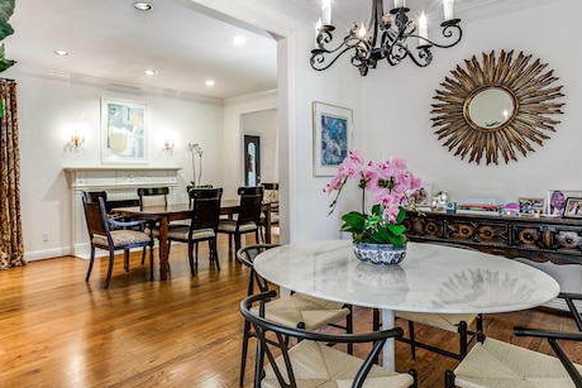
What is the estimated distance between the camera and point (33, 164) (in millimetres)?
5133

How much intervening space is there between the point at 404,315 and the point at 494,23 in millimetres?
2805

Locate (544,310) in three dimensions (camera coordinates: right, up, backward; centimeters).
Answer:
(209, -95, -349)

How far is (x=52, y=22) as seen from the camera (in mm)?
3513

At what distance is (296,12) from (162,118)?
4.05m

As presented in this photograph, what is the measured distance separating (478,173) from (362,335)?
2919 millimetres

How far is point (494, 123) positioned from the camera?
3.56 metres

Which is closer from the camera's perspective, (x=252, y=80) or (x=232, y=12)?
(x=232, y=12)

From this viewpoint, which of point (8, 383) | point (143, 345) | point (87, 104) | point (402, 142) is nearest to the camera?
point (8, 383)

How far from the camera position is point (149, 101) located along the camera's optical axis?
6.48 meters

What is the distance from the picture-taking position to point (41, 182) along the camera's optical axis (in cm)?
521

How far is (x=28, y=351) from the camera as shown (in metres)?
2.57

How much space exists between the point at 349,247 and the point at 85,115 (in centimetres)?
500

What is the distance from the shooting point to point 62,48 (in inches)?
169

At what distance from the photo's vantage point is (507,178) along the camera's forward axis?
141 inches

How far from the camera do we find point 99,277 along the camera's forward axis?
4348 mm

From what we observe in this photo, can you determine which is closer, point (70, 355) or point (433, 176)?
point (70, 355)

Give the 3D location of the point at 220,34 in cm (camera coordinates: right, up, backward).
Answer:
(-75, 170, -404)

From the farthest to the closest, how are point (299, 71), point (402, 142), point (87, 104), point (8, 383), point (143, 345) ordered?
point (87, 104) > point (402, 142) > point (299, 71) > point (143, 345) > point (8, 383)

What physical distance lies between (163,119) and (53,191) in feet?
7.15

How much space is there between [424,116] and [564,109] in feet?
3.66

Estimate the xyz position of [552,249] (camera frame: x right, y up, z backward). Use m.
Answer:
(1.91, -0.40, -3.05)

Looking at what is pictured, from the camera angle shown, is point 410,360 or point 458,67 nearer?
point 410,360
